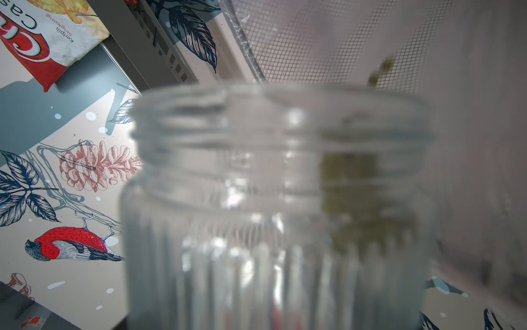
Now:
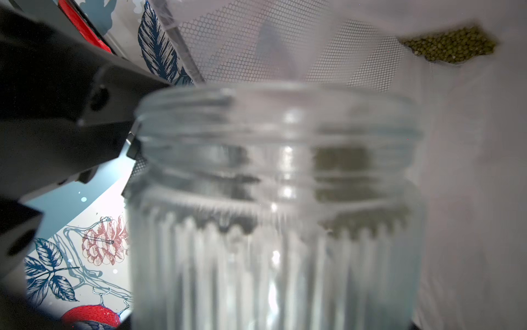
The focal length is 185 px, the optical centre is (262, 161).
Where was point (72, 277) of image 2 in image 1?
[51, 198]
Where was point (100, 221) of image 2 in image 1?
[79, 144]
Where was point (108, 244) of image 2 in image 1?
[89, 170]
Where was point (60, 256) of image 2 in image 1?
[36, 175]
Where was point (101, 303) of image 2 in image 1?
[85, 227]
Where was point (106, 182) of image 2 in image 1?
[83, 100]
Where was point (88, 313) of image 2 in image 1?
[71, 234]
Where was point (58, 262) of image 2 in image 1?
[34, 180]
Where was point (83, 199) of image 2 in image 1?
[57, 116]
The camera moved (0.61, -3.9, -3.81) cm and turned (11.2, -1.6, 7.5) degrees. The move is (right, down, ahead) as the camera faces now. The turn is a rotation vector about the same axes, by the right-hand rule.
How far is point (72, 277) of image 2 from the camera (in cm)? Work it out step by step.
Match in image 1: (51, 198)
Lens distortion: small, but non-square pixels can throw off triangulation
Depth by eye ≈ 43.6 cm
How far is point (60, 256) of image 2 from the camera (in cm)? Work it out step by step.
Match in image 1: (36, 175)
Lens distortion: small, but non-square pixels can throw off triangulation
Depth by eye ≈ 42.7 cm
